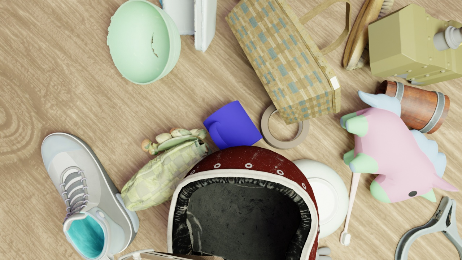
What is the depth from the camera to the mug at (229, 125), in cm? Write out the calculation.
Edge pixels: (224, 105), (251, 145)
Real size parallel to the image plane ≈ 8.9 cm
Size in the image = sqrt((251 - 224)^2 + (145 - 105)^2) = 48 px
Focal length ≈ 330 px
Distance from the camera = focal length * real size / size in the image = 330 * 8.9 / 48 = 61.2 cm
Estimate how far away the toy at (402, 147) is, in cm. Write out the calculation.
Edge pixels: (359, 90), (445, 190)
Real size parallel to the image plane ≈ 23.7 cm
Size in the image = sqrt((445 - 359)^2 + (190 - 90)^2) = 132 px
Distance from the camera = focal length * real size / size in the image = 330 * 23.7 / 132 = 59.2 cm
